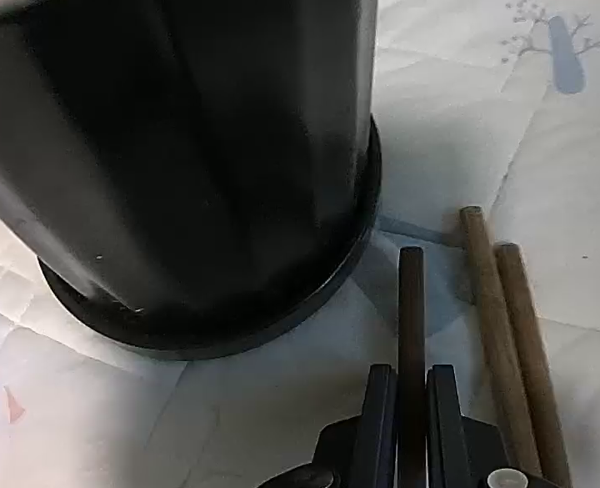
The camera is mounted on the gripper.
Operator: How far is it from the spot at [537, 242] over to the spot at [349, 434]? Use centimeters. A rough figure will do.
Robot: 9 cm
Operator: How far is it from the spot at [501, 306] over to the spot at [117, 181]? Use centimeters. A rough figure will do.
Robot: 11 cm
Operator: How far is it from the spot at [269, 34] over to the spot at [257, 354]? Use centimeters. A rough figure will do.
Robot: 9 cm
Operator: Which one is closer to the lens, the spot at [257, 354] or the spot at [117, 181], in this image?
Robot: The spot at [117, 181]
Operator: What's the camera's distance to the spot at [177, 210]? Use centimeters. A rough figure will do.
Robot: 9 cm
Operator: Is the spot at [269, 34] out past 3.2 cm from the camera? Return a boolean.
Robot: True
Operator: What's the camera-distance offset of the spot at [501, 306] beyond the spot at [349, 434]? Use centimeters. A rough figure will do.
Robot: 4 cm
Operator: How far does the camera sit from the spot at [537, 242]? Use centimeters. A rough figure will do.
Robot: 14 cm
